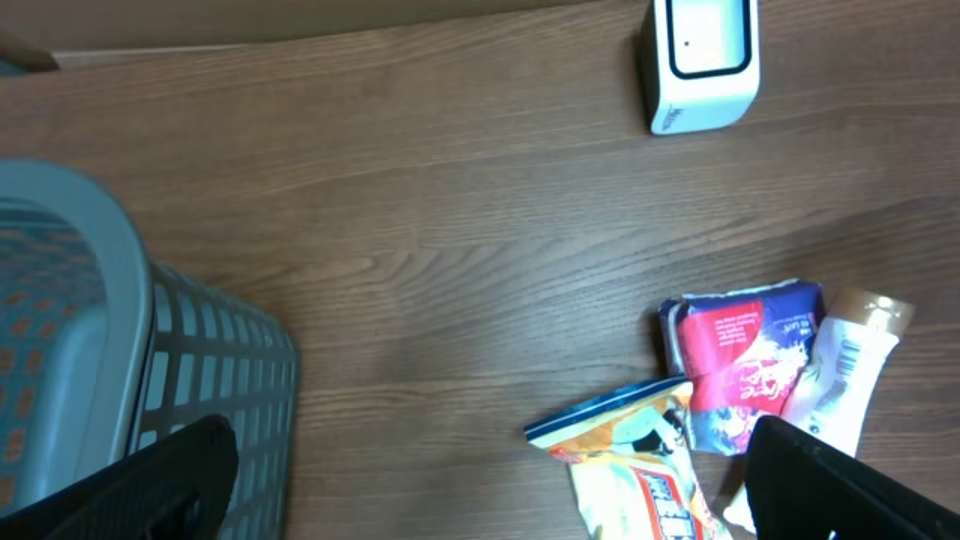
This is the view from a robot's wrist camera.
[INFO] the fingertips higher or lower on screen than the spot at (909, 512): Higher.
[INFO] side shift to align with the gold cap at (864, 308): 27.9 centimeters to the right.
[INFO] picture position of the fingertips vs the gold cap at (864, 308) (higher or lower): Lower.
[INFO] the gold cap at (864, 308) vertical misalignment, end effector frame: 10.6 centimeters down.
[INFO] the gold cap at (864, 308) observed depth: 35.1 centimeters.
